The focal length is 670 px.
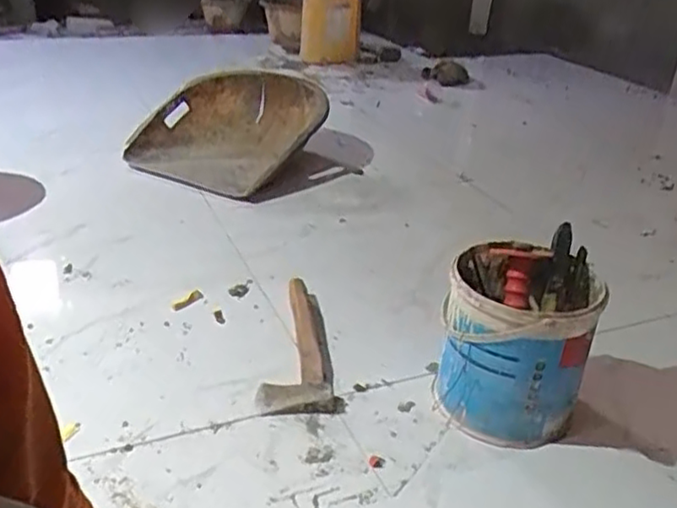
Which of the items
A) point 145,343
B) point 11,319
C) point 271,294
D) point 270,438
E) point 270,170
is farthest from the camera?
point 270,170

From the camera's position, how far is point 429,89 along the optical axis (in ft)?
8.938

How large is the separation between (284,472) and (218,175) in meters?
1.036

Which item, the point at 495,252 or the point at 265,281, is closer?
the point at 495,252

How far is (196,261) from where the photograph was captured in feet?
4.158

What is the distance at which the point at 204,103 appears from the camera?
2004 millimetres

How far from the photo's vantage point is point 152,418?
843 mm

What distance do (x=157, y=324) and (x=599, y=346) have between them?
69.0cm

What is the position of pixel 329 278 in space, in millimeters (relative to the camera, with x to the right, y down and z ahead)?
(-17, 47, 1270)

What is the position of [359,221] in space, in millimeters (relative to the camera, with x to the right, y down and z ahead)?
(43, -67, 1387)

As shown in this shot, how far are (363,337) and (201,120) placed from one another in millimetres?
1035

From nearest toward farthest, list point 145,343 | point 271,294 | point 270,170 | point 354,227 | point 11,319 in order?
point 11,319, point 145,343, point 271,294, point 354,227, point 270,170

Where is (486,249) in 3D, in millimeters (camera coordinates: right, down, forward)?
(193, -6, 875)

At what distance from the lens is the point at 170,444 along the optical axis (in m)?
0.805

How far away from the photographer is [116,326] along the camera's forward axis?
1014 millimetres

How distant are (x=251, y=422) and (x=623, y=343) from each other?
621 millimetres

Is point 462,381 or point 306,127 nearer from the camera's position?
point 462,381

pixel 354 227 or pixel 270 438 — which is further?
pixel 354 227

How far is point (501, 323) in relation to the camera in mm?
748

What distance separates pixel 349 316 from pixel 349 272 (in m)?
0.088

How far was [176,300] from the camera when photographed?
1095mm

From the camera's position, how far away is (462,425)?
0.848 m

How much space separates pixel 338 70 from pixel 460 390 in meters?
2.172
